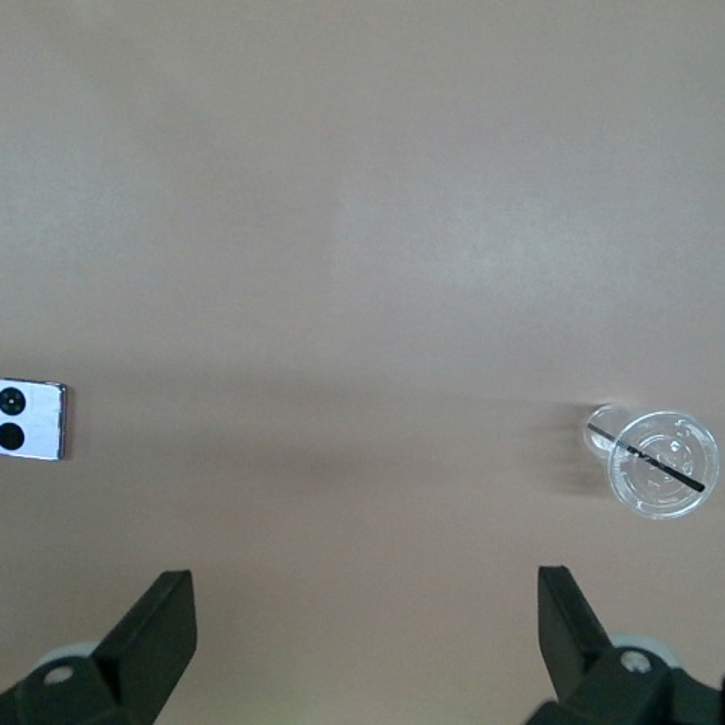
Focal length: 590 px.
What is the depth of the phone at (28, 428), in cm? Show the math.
Actual span ≈ 8.5 cm
Edges: (27, 457), (31, 382)
Span in pixels = √((31 - 27)² + (457 - 382)²) = 75 px
Depth = focal length × actual span / span in pixels = 590 × 8.5 / 75 = 66.9 cm
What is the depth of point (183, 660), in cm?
14.2
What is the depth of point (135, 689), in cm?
11.7
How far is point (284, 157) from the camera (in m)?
0.623
